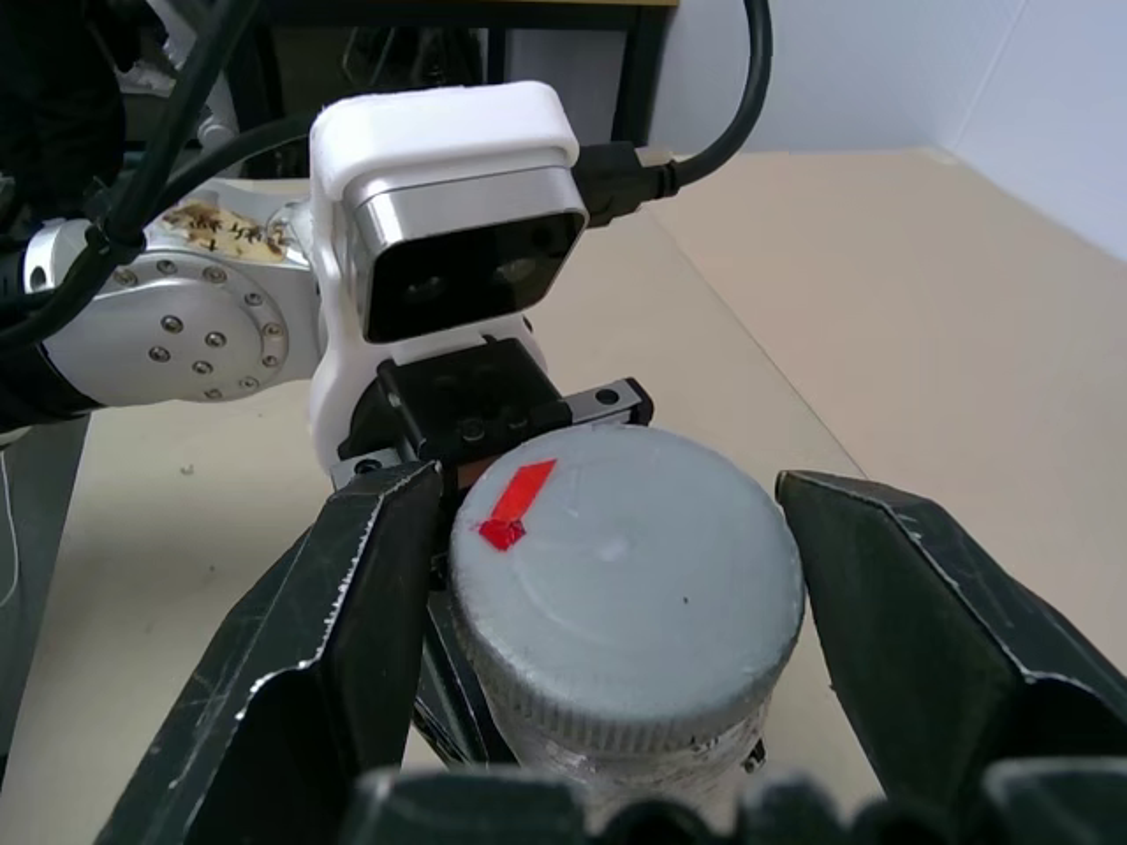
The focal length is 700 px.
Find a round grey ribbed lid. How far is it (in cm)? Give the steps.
Position in the image: (631, 625)
Endpoints: (455, 587), (802, 587)
Span in the image = 802 - 455 = 347 px
Physical span ≈ 4.4 cm
Distance from the camera = focal length * physical span / span in the image = 700 * 4.4 / 347 = 8.9 cm
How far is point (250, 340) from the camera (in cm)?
21.4
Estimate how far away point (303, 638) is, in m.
0.061
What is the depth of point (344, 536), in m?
0.072
